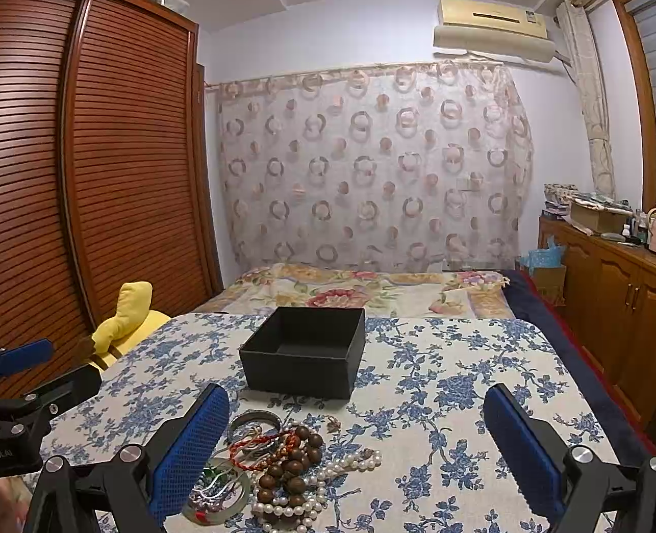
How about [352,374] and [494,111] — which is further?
[494,111]

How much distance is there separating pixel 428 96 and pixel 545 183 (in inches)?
41.59

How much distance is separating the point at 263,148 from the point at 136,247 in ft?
4.808

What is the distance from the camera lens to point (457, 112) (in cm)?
187.2

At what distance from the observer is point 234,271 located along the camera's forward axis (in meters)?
2.553

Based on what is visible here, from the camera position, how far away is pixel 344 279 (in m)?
1.557

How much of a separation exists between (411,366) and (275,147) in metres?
2.152

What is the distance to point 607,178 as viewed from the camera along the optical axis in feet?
4.509

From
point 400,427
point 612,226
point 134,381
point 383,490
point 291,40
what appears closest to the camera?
point 383,490

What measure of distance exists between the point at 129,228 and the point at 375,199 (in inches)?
63.99

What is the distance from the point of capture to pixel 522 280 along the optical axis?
1.289 meters

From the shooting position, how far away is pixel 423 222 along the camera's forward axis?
7.037ft

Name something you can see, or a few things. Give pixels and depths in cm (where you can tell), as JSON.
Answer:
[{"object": "bed", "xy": [358, 288], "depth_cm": 143.1}, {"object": "wooden wardrobe", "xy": [77, 185]}, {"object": "pearl string", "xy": [304, 510]}]

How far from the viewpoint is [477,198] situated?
1.997m

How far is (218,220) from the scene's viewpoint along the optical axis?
238.5 cm

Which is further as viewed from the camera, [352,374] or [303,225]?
[303,225]

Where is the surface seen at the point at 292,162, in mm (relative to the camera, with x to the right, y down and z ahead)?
(-271, -765, 2218)

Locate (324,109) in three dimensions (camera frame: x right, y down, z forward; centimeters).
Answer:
(-4.4, -113.4, 206.7)
